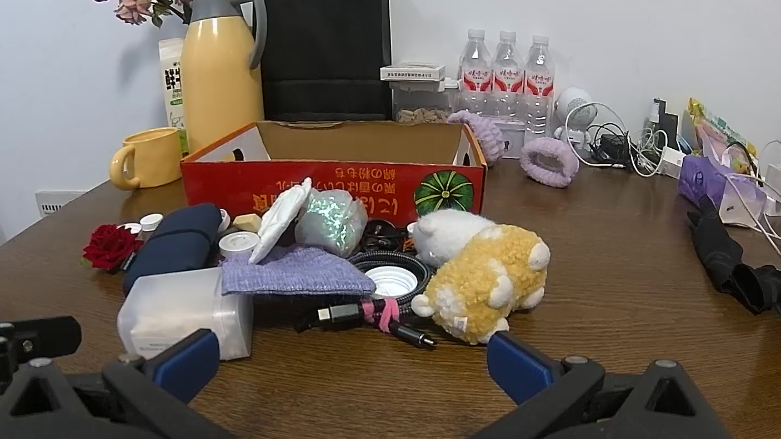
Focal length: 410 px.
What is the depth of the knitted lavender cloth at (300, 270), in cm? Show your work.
Physical size ≈ 9.1 cm
Edge pixels: (222, 269), (359, 271)
Size in the image = √((359 − 222)² + (271 − 269)²) = 137 px
Depth = focal length × physical size ÷ size in the image = 410 × 9.1 ÷ 137 = 27.2 cm
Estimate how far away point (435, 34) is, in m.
0.725
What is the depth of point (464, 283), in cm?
24.2
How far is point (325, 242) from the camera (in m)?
0.344
